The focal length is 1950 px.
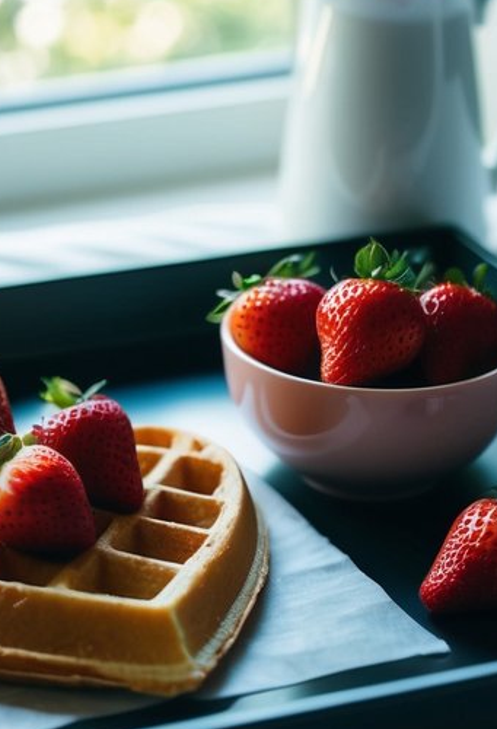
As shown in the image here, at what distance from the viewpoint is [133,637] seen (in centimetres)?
88

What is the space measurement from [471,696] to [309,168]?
59cm

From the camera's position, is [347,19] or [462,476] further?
[347,19]

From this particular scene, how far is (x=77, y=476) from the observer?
946 mm

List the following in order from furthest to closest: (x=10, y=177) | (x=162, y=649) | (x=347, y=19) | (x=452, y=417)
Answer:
1. (x=10, y=177)
2. (x=347, y=19)
3. (x=452, y=417)
4. (x=162, y=649)

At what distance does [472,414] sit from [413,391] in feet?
0.15

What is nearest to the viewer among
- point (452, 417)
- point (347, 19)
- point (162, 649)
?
point (162, 649)

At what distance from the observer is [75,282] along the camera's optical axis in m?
1.24

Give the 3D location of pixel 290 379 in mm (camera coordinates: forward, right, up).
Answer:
(1046, 23, -8)

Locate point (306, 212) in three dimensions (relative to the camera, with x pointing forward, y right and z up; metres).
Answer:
(1.39, 0.04, 0.11)

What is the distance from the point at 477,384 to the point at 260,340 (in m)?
0.12

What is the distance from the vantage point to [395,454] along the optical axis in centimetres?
105

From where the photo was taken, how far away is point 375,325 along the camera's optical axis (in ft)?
3.35

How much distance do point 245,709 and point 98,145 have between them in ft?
3.06

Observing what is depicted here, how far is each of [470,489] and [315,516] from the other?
0.09 meters

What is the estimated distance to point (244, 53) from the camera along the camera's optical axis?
1.85 metres

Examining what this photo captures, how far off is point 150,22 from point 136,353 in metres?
0.62

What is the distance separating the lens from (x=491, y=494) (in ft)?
3.53

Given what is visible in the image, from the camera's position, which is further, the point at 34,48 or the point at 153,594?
the point at 34,48

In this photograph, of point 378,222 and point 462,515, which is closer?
point 462,515

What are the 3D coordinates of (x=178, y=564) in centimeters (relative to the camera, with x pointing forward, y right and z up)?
(95, -3, -10)

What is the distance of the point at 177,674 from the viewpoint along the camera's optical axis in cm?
88

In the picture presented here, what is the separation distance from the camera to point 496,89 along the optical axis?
1759 mm
